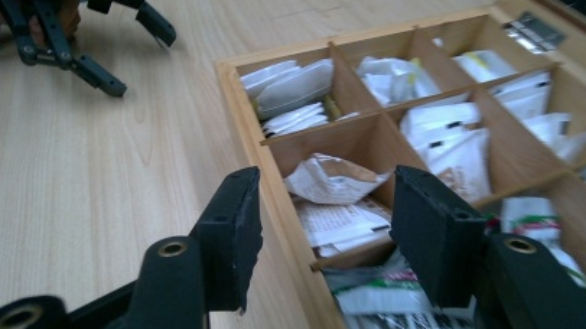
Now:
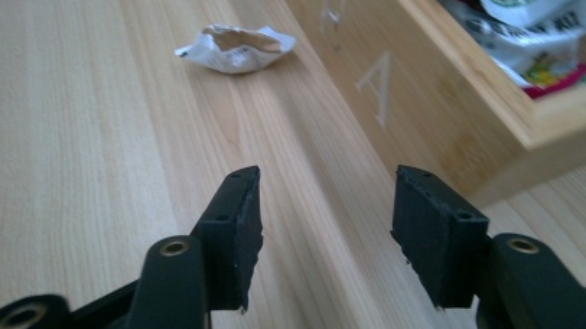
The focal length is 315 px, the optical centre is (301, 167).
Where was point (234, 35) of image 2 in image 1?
hidden
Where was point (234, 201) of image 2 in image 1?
on the gripper
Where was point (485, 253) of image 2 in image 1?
on the gripper
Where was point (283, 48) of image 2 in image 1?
hidden
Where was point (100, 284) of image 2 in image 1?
out of view
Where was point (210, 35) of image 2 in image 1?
hidden
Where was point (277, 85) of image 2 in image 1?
hidden
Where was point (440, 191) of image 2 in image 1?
on the gripper
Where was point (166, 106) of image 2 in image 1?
hidden
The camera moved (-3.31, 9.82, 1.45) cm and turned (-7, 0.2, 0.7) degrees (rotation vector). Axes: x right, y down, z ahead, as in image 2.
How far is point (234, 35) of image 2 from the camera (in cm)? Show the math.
In image 1: hidden, so can't triangulate
Estimated depth ≈ 16.6 cm
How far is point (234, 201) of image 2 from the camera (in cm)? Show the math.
In image 1: it moves with the camera, so can't triangulate
Estimated depth ≈ 7.9 cm
